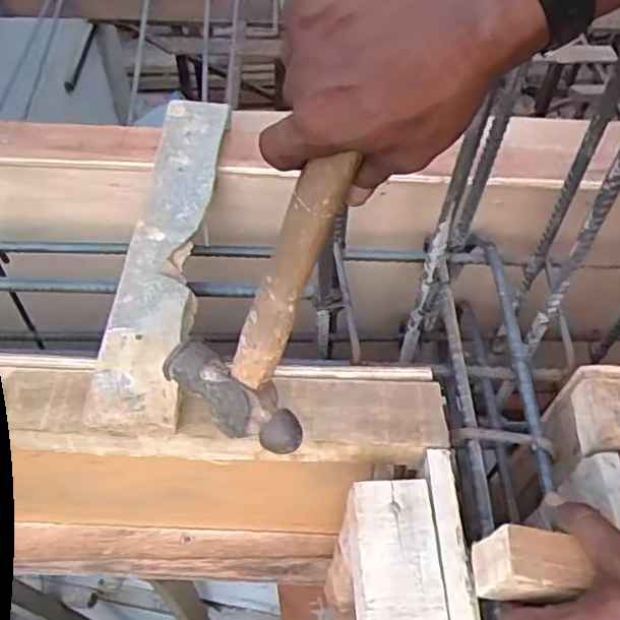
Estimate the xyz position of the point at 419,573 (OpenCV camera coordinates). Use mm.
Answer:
(72, 174, 413)

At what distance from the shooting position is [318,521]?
767mm

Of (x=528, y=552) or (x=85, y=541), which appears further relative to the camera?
(x=85, y=541)

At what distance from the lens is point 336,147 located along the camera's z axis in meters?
0.306

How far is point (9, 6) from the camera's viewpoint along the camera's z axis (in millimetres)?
1584

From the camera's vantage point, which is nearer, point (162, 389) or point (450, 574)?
point (450, 574)

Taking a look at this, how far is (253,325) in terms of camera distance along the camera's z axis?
38.5 centimetres

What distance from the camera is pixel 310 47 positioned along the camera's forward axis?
288 millimetres

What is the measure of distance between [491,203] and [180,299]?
322 millimetres

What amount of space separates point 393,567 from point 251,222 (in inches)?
14.76

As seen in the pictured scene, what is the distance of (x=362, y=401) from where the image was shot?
491mm

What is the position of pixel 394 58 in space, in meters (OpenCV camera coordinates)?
(0.036, -0.106, 0.265)

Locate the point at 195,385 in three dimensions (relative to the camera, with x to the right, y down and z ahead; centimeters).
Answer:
(-7.6, 5.0, 41.6)

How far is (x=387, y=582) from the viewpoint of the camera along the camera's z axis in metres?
0.408

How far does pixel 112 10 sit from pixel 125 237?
131.3cm

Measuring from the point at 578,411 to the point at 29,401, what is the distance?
42.8cm

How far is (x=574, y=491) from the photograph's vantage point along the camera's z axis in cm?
49.0

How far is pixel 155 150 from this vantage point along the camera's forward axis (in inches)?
24.36

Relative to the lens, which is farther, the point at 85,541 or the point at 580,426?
the point at 85,541

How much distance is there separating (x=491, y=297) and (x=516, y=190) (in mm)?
177

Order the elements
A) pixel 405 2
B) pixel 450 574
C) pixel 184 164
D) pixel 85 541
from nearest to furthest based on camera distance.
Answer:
pixel 405 2, pixel 450 574, pixel 184 164, pixel 85 541

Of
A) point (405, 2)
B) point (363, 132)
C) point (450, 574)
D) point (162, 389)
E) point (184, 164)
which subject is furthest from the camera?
point (184, 164)

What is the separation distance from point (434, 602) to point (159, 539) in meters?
0.469
